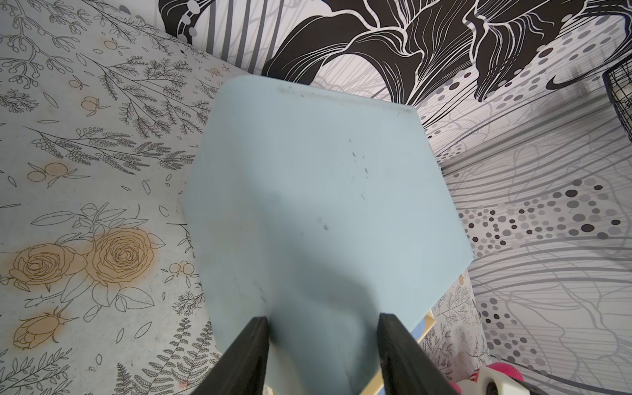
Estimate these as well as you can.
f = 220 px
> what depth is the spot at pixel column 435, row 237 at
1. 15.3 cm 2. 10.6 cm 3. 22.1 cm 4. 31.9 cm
1
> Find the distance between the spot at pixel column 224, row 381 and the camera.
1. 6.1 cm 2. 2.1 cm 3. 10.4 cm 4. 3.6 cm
1
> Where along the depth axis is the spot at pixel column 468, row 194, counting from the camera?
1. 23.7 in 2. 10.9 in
1
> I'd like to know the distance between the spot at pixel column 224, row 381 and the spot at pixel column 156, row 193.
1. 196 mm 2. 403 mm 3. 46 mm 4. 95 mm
1
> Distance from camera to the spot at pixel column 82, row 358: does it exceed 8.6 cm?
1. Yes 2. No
1
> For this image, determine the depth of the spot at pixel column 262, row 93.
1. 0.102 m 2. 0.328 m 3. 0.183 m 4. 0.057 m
1
